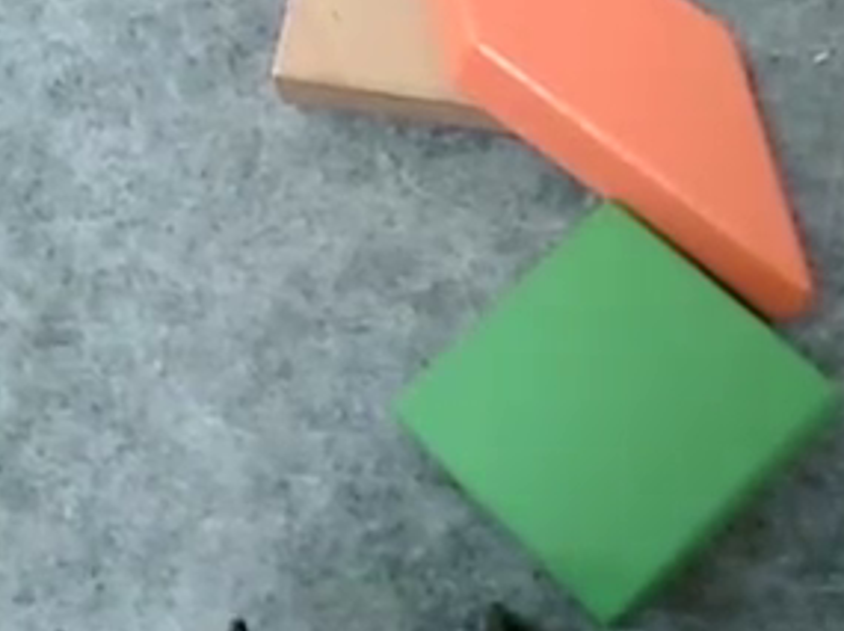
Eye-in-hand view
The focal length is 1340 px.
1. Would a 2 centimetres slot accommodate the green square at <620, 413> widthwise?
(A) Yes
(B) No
B
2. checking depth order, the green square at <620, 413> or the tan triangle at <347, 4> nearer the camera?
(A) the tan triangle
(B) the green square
B
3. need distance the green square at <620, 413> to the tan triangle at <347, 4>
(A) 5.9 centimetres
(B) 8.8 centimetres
A
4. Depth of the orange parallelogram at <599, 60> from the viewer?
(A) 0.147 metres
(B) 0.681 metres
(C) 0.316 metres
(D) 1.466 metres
A
